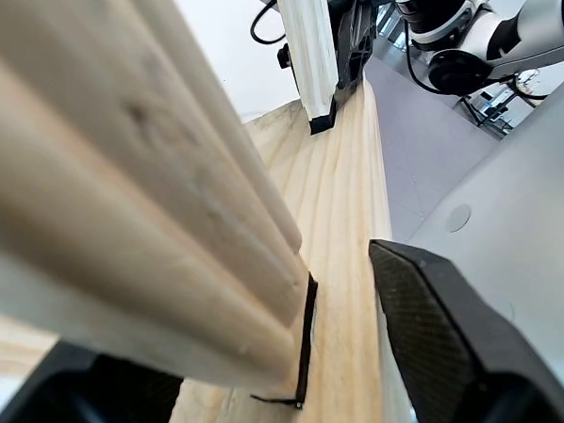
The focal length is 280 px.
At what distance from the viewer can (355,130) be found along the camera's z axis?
0.549 feet

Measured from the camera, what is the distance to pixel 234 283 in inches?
2.48

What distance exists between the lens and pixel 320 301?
0.095 meters

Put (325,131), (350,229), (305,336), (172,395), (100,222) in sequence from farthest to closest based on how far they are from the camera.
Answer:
(325,131) > (350,229) > (305,336) > (172,395) > (100,222)

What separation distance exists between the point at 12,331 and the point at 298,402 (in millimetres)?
137

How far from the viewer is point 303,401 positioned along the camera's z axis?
0.075m

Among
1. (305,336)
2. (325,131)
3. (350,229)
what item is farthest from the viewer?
(325,131)

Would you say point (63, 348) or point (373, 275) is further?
point (373, 275)

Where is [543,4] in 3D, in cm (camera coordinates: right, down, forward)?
(24.0, -19.0, 26.2)

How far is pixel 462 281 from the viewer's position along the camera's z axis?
61 millimetres

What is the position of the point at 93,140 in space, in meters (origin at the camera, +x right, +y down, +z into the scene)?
(-0.027, -0.010, 0.043)

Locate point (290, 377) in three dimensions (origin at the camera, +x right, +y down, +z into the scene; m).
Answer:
(0.002, 0.044, 0.073)

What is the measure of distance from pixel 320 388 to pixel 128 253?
0.206 feet

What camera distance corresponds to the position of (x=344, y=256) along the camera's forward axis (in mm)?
105

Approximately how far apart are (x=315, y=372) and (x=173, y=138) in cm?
7.1

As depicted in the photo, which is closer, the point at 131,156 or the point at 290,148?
the point at 131,156

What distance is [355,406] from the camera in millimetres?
70

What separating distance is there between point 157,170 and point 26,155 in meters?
0.017

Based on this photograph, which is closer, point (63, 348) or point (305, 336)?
point (63, 348)

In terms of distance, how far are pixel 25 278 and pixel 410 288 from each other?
0.072 m

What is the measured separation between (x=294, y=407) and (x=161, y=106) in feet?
0.258

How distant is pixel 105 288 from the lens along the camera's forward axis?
0.044m

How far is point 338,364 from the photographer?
0.257 ft
